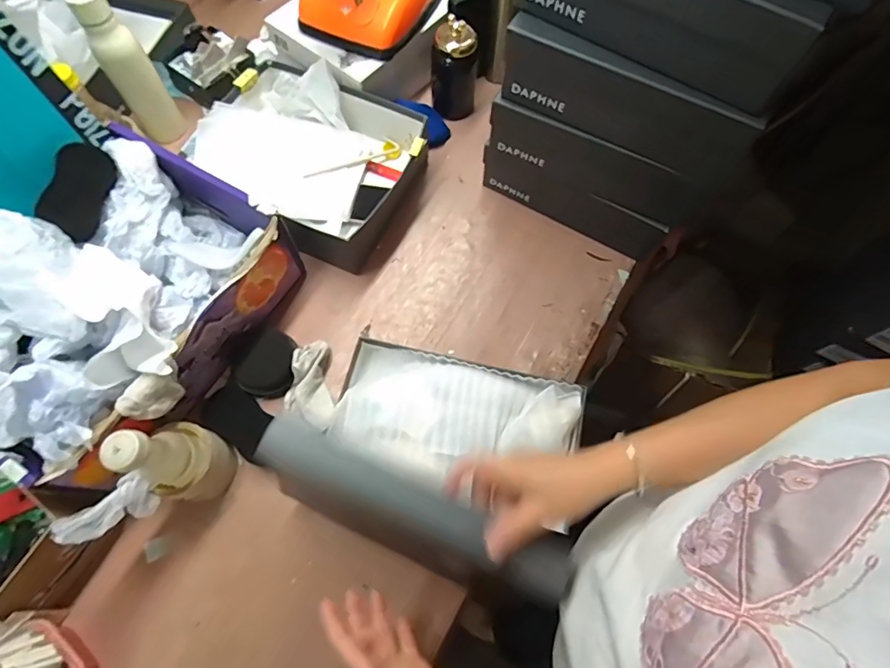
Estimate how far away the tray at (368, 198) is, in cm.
76.6
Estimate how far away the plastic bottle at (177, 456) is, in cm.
54.6
